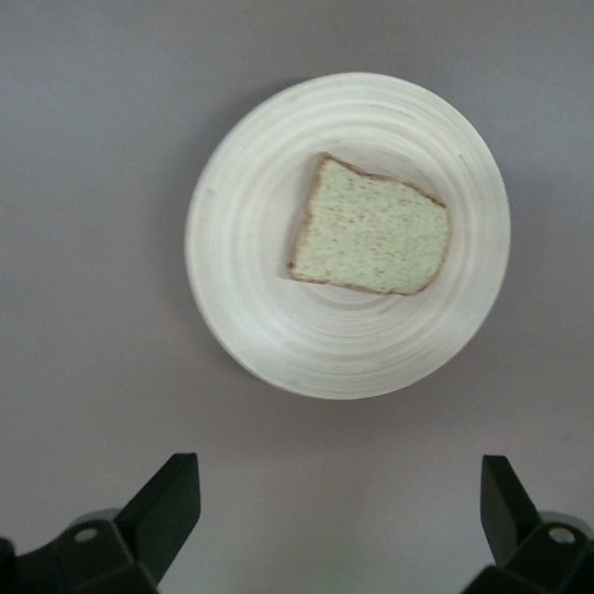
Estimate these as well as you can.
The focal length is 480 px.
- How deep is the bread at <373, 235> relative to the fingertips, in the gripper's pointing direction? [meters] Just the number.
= 0.296
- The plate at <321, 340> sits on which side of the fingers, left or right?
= left
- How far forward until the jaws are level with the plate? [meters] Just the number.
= 0.321
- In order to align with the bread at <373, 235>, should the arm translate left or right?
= right
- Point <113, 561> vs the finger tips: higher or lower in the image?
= lower
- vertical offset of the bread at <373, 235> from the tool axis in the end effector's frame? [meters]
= up: 0.099
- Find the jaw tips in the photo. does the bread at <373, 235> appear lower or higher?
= higher
